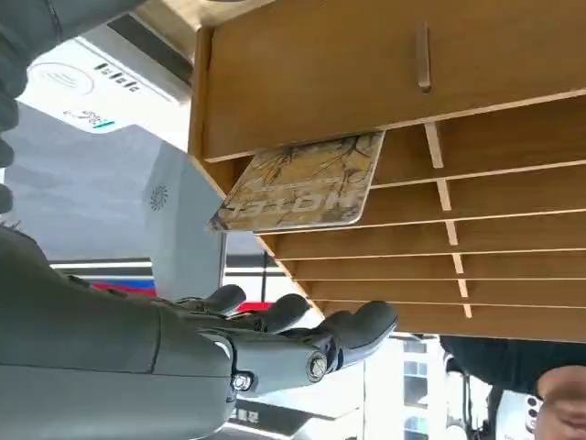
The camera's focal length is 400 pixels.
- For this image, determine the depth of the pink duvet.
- no pink duvet in this image
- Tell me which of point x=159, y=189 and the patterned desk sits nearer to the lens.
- not in frame
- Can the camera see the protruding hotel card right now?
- yes
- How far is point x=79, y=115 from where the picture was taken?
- about 8.5 in
